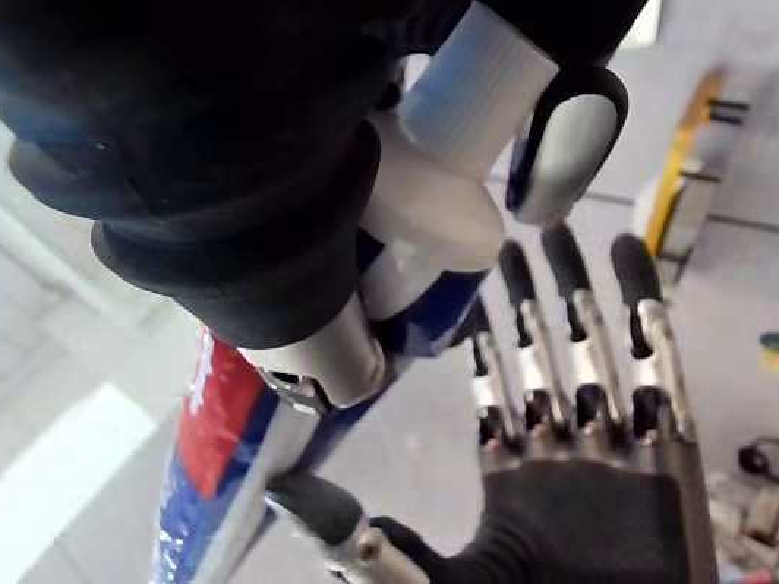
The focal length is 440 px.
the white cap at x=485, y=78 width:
3 centimetres
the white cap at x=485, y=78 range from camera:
8 centimetres
